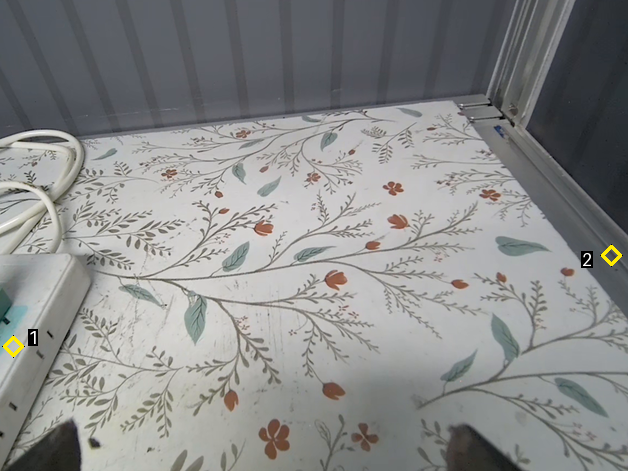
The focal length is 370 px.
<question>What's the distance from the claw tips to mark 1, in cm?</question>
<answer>18.2 cm</answer>
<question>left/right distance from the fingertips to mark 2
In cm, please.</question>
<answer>right 25.1 cm</answer>
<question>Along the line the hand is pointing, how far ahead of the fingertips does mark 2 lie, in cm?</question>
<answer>16.3 cm</answer>
